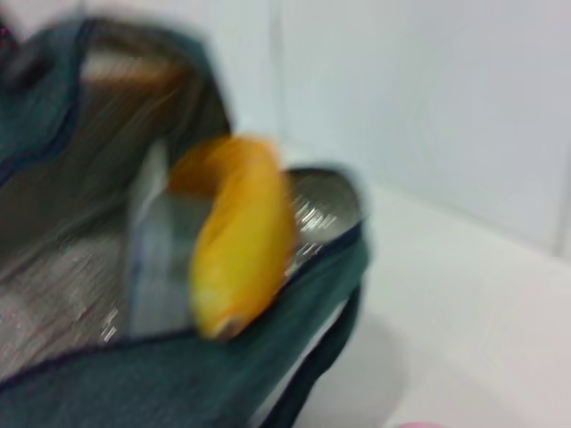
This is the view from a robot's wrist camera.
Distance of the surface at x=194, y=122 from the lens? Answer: about 341 mm
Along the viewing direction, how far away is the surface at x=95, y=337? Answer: about 362 mm
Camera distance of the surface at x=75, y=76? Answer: about 260 mm
